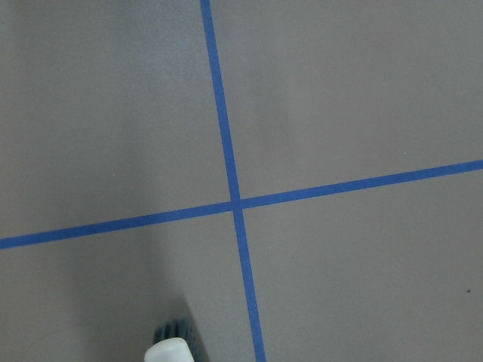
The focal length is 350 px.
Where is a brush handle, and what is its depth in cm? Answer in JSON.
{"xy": [173, 350], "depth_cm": 28.7}
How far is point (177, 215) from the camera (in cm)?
34.7
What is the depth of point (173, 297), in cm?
34.4
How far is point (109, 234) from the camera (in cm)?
34.1
